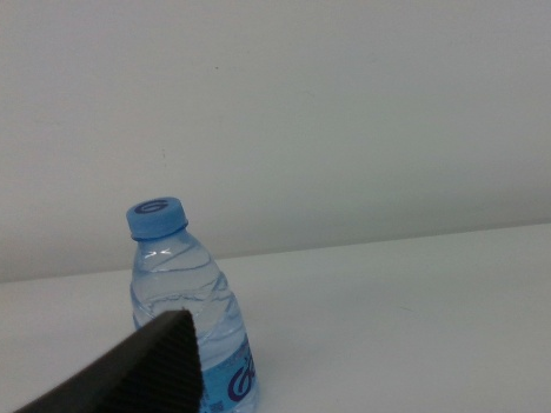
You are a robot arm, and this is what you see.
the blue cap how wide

32 millimeters

